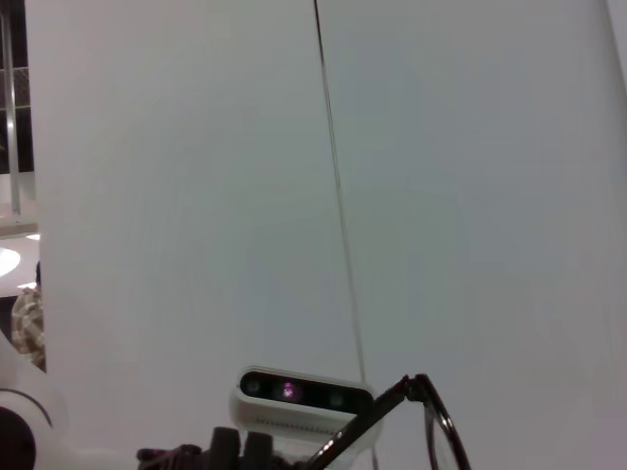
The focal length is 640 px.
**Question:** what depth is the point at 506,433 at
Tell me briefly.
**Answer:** 74.5 centimetres, roughly.

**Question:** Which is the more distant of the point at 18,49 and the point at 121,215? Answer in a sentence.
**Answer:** The point at 18,49 is more distant.

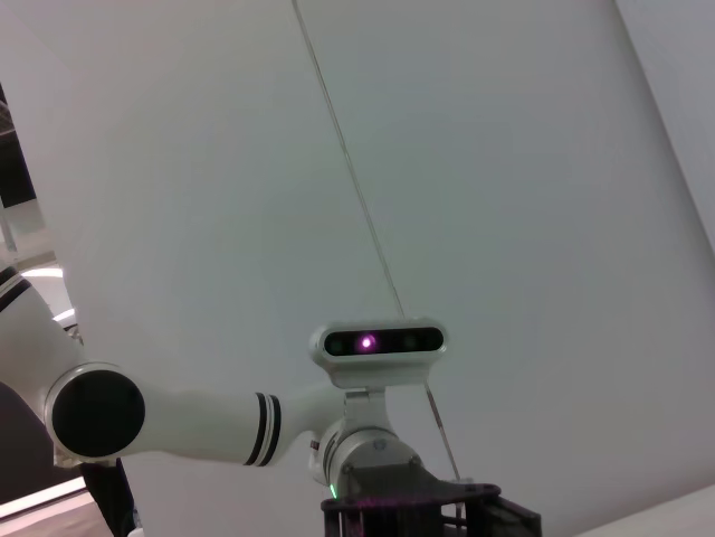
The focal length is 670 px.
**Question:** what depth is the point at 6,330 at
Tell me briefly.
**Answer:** 48.1 centimetres, roughly.

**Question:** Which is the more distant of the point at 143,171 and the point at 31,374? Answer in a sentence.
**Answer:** The point at 143,171 is more distant.

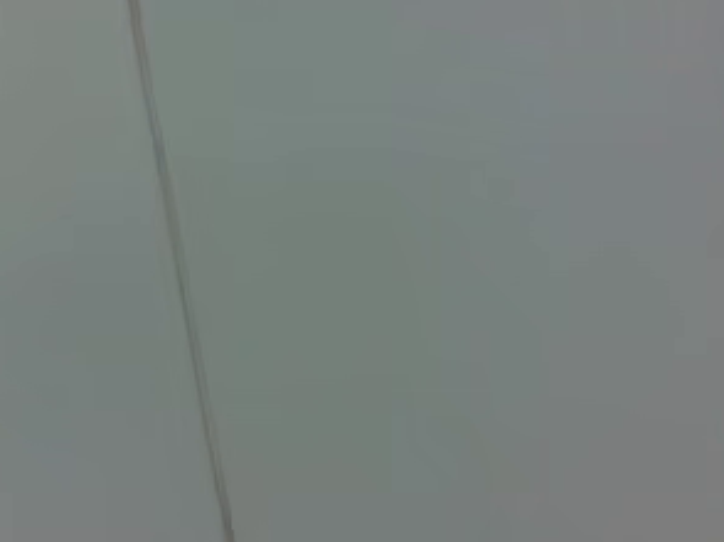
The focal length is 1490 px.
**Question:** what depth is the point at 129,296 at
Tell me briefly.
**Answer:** 80.3 centimetres, roughly.

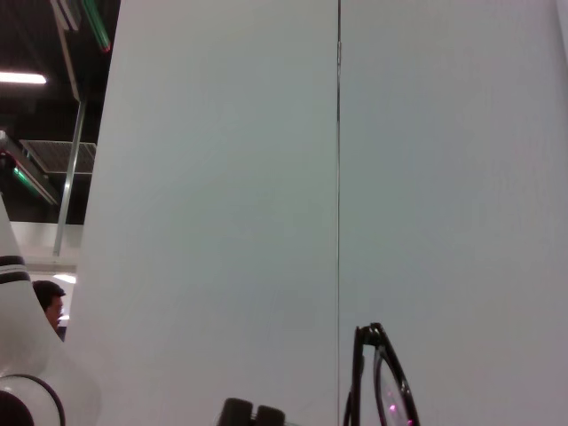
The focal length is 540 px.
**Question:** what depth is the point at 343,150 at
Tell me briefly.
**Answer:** 83.2 centimetres, roughly.

